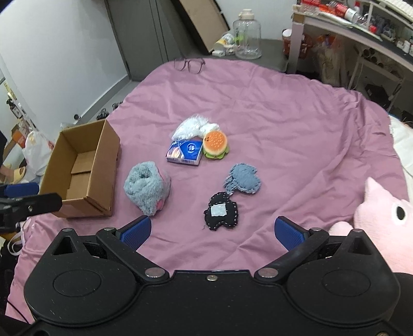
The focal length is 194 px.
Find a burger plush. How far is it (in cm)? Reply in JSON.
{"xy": [215, 144], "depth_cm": 38.2}
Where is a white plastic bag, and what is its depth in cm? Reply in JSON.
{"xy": [192, 125], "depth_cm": 42.5}
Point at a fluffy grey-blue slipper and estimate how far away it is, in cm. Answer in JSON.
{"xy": [146, 186], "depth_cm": 32.0}
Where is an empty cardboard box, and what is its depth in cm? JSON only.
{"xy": [82, 165], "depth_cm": 42.6}
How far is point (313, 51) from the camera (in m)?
0.735
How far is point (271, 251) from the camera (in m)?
0.275
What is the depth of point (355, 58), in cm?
63.1
